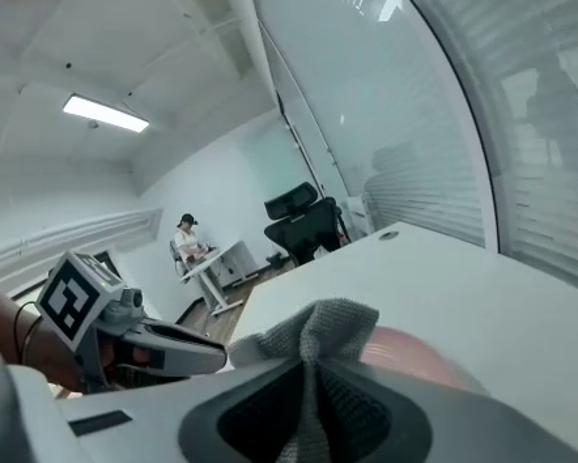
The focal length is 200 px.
the cloth seen at (x=315, y=336) range from camera: 101 mm
farthest of the spot at (x=300, y=168) and the spot at (x=484, y=185): the spot at (x=300, y=168)
nearest to cam (the spot at (x=480, y=258)|the spot at (x=220, y=272)): the spot at (x=480, y=258)
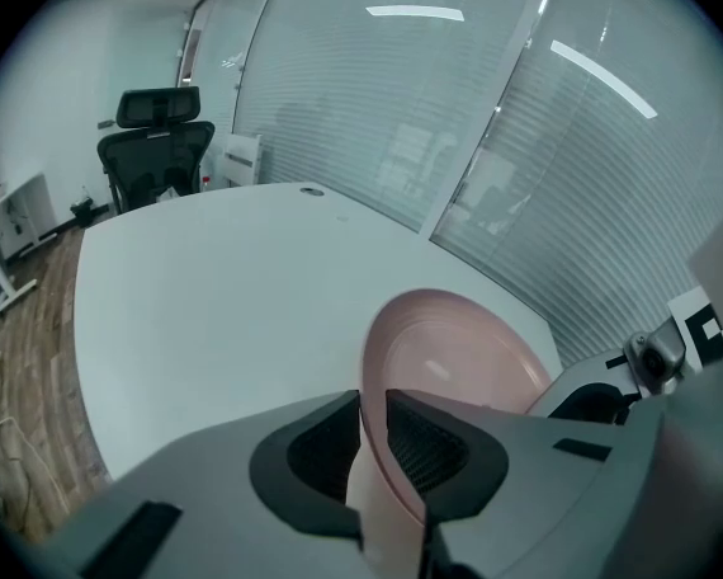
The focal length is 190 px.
the spot at (x=317, y=386) range from camera: 136 mm
farthest of the spot at (x=433, y=205) and the white worktop seen at (x=220, y=306): the spot at (x=433, y=205)
nearest to cam (the spot at (x=254, y=180)|the spot at (x=428, y=166)): the spot at (x=428, y=166)
